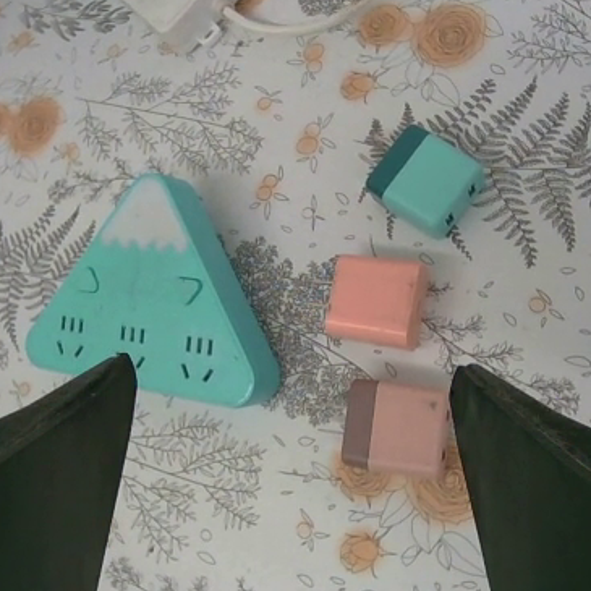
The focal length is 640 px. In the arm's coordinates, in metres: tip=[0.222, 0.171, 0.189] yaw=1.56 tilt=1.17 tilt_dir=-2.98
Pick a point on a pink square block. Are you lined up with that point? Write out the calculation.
Pink square block: at (378, 297)
Where the gripper would land, going straight down: (420, 421)
Error right in the image ~ -0.018 m
Error up in the image ~ 0.059 m
Image right, in the arm's axes = (cos(yaw), sin(yaw)) = (cos(1.56), sin(1.56)) = (0.011, 1.000)
Image up, in the arm's axes = (-sin(yaw), cos(yaw)) = (-1.000, 0.011)
Move = error right * image right + error up * image up = -0.018 * (0.011, 1.000) + 0.059 * (-1.000, 0.011) = (-0.059, -0.017) m
Goal = tip + move = (0.222, 0.171) + (-0.059, -0.017) = (0.163, 0.154) m
Length of the move = sqrt((-0.059)**2 + (-0.017)**2) = 0.061 m
Lined up (within 0.02 m)? 0.061 >= 0.02, so no
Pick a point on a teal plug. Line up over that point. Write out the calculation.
Teal plug: at (423, 182)
Where the gripper would land, going straight down: (420, 421)
Error right in the image ~ 0.007 m
Error up in the image ~ 0.114 m
Image right, in the arm's axes = (cos(yaw), sin(yaw)) = (cos(1.56), sin(1.56)) = (0.011, 1.000)
Image up, in the arm's axes = (-sin(yaw), cos(yaw)) = (-1.000, 0.011)
Move = error right * image right + error up * image up = 0.007 * (0.011, 1.000) + 0.114 * (-1.000, 0.011) = (-0.114, 0.008) m
Goal = tip + move = (0.222, 0.171) + (-0.114, 0.008) = (0.108, 0.179) m
Length of the move = sqrt((-0.114)**2 + 0.008**2) = 0.114 m
Lined up before moving (within 0.02 m)? 0.114 >= 0.02, so no
